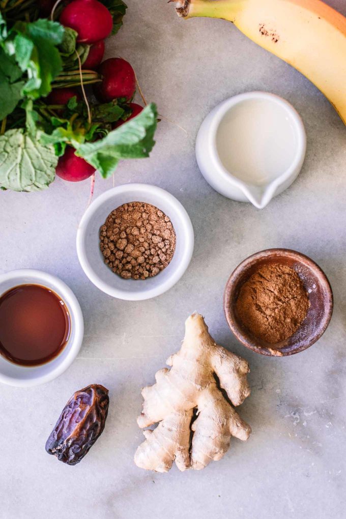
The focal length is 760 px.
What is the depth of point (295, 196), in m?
0.432
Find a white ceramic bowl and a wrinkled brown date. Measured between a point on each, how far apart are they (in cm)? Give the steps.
White ceramic bowl: pixel (97, 258), depth ≈ 41.5 cm
Wrinkled brown date: pixel (79, 424), depth ≈ 41.0 cm
Difference in the image plane ≈ 9.0 cm
Depth difference = 41.5 - 41.0 = 0.5 cm
Total distance = √(difference in the image plane² + depth difference²) = √(9.0² + 0.5²) = 9.0 cm
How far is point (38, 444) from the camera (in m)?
0.435
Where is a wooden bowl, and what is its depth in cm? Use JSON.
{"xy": [312, 288], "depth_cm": 41.5}
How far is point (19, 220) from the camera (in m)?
0.429
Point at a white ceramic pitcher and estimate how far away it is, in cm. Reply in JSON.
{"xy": [234, 177], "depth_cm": 39.7}
